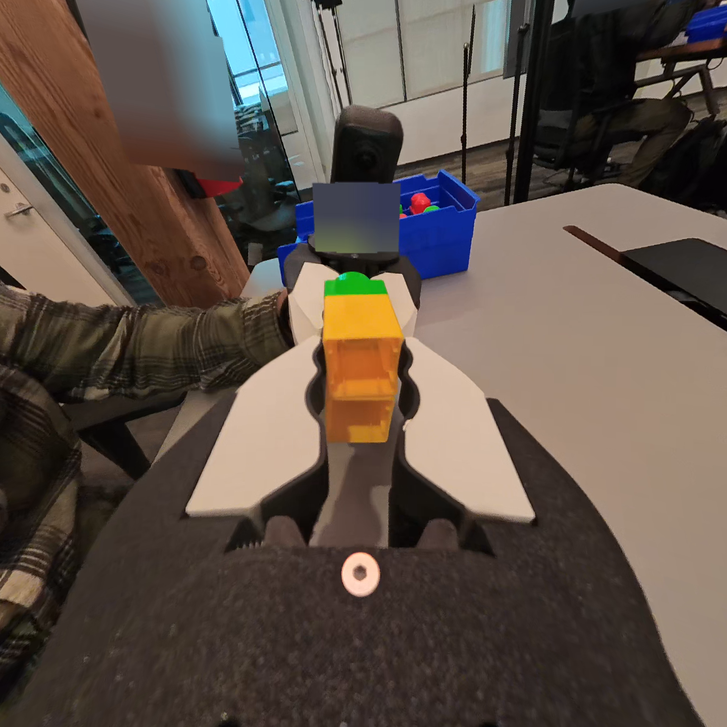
At what distance from the camera does point [602, 40] appear in m? Tell me briefly.
1.45 m, roughly.
Is point [258, 34] less than 1 m from the camera?
no
Find the distance between point [24, 244] and the camera. [m] Answer in a sentence.
I'd say 1.61 m.
Please tell me whether point [459, 638] or point [656, 49] is farther from the camera. Tell me briefly.
Probably point [656, 49].
